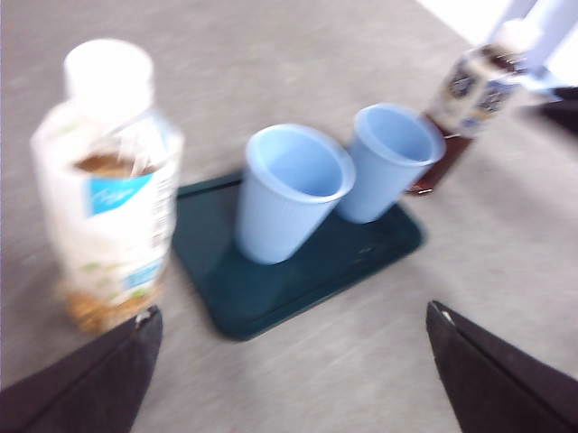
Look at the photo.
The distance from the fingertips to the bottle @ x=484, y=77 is 14.1 in.
